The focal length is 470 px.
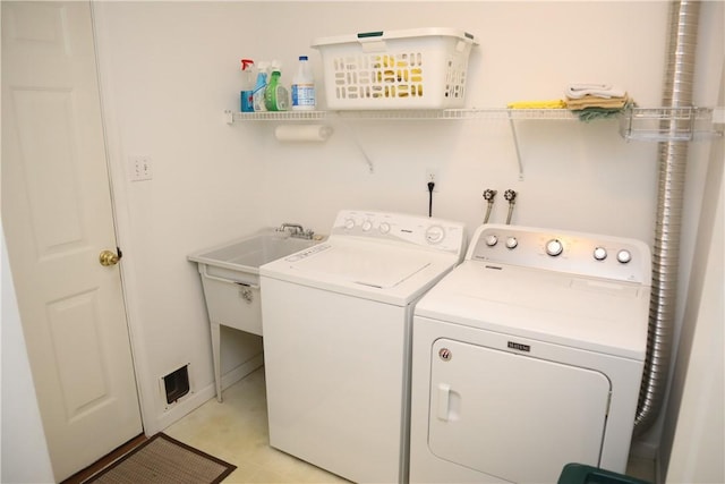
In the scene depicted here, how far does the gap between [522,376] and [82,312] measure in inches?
70.8

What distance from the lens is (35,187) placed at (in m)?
1.80

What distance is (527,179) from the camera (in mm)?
2148

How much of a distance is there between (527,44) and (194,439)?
2.42 metres

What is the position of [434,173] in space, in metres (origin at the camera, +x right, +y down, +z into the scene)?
(0.36, -0.34, 2.36)

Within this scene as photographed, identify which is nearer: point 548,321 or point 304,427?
point 548,321

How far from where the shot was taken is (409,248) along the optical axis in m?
2.20

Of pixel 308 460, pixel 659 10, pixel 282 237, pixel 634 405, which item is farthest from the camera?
pixel 282 237

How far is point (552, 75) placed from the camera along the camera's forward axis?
2.02 metres

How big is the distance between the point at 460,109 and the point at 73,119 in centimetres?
161

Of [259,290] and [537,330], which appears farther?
[259,290]

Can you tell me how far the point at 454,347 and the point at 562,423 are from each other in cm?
40

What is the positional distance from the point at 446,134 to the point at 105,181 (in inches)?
61.7

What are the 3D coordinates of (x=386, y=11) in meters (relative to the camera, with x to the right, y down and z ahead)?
(0.12, -1.13, 2.31)

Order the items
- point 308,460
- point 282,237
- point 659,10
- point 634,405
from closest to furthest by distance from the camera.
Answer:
1. point 634,405
2. point 659,10
3. point 308,460
4. point 282,237

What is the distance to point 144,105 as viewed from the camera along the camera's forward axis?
2125 mm

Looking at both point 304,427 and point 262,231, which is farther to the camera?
point 262,231

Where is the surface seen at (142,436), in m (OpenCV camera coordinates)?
(-1.10, 0.97, 2.35)

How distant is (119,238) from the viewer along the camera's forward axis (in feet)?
6.94

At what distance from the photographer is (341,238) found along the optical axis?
237 cm

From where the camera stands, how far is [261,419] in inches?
98.1

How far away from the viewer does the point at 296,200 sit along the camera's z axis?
9.22 ft

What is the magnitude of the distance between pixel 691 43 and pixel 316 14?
171 centimetres
